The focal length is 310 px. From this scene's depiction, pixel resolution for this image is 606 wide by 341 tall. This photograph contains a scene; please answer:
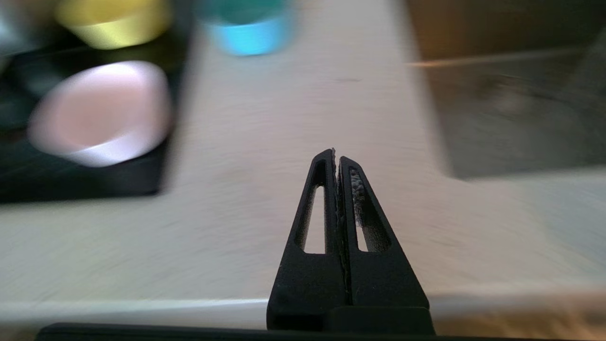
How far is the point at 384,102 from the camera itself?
0.359m

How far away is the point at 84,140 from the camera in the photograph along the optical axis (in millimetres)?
337

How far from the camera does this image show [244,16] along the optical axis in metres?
0.442

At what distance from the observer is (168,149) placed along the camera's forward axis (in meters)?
0.354

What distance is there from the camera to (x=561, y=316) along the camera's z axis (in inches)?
10.12

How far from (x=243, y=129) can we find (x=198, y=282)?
0.567 feet

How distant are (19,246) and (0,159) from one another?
0.424ft

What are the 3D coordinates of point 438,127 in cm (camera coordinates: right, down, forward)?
(14.7, -5.0, 33.5)

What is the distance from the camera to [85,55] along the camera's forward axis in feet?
1.466

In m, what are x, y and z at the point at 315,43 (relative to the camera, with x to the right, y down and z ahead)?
(0.016, -0.179, 0.422)

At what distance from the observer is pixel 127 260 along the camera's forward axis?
0.975ft

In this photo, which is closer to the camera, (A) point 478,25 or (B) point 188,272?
(B) point 188,272

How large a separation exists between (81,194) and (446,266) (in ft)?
1.239

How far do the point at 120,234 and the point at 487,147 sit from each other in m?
0.388

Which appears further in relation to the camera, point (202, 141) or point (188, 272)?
point (202, 141)

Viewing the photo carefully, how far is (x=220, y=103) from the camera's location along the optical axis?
38.3cm

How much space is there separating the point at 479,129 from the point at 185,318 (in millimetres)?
351

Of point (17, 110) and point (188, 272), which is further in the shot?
point (17, 110)

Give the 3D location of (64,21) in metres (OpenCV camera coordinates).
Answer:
(-0.371, -0.236, 0.473)

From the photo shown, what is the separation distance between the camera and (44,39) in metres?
0.467

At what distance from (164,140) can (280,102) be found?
0.144m
